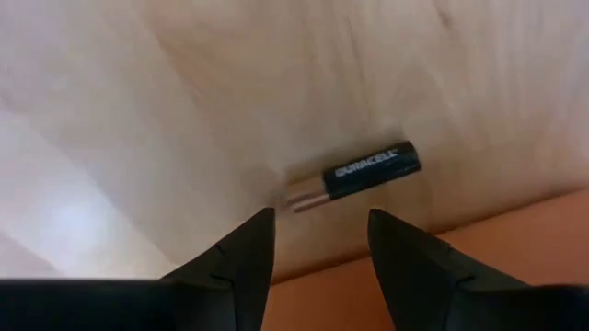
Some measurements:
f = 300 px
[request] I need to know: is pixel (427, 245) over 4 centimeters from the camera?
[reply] yep
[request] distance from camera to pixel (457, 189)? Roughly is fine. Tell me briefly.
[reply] I'd say 11 centimeters.
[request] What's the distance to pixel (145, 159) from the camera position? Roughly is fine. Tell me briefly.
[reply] Around 10 centimeters.
